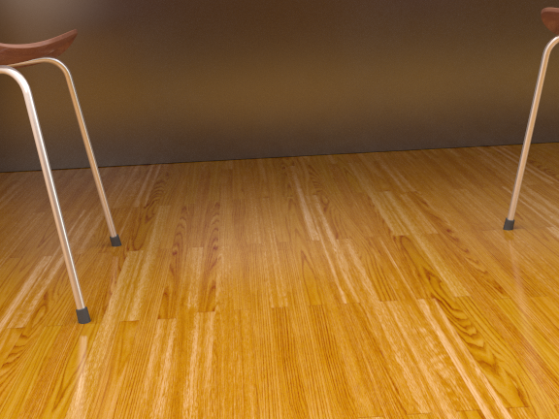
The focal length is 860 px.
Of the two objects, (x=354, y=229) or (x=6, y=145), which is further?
(x=6, y=145)

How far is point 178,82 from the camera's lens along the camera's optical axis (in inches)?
87.1

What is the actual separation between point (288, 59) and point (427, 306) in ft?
3.71

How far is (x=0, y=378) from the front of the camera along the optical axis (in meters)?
1.06

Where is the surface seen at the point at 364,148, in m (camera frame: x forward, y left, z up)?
(2.28, -0.23, 0.16)

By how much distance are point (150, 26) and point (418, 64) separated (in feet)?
2.30

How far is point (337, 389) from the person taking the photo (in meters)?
1.00

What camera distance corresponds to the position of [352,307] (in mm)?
1236

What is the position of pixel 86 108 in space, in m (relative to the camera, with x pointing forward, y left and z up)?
(2.22, 0.50, 0.26)

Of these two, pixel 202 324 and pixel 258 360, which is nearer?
pixel 258 360

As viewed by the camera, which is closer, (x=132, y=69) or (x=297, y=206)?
(x=297, y=206)

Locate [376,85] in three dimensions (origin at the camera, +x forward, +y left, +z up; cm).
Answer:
(224, -25, 32)

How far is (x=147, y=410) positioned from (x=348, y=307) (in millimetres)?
371

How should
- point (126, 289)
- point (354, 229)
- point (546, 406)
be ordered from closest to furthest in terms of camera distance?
point (546, 406) → point (126, 289) → point (354, 229)

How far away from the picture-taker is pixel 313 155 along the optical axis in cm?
228

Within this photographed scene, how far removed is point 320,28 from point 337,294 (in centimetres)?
108

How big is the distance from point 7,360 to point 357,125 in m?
1.34

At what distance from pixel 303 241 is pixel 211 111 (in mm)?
782

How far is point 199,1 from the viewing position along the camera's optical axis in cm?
216

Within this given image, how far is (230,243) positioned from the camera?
1.56 metres

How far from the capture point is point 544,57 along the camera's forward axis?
1455 mm

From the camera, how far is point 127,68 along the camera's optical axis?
220cm

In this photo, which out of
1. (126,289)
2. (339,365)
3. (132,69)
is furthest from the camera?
(132,69)
